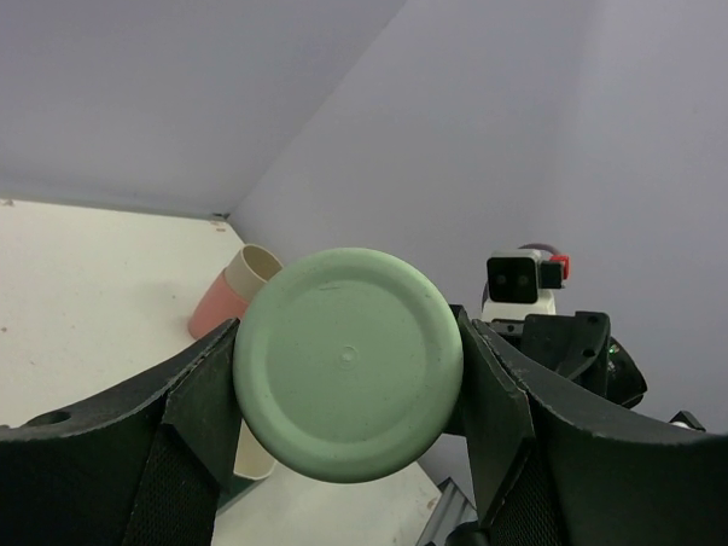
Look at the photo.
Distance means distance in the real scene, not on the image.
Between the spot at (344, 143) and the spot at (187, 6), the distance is 16.3 in.
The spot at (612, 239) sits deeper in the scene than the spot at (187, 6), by 6.2 in.
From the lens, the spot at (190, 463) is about 4.1 in away.
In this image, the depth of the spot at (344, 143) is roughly 38.6 in.
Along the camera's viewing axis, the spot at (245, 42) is 29.0 in out.
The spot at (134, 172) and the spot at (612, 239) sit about 32.1 in from each other.
